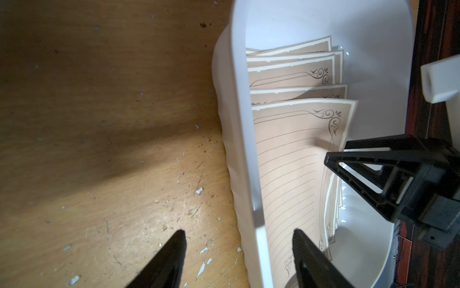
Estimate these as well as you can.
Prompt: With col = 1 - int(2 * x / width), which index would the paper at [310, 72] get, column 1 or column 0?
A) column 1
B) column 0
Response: B) column 0

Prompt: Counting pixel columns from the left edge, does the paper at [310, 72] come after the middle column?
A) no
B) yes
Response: B) yes

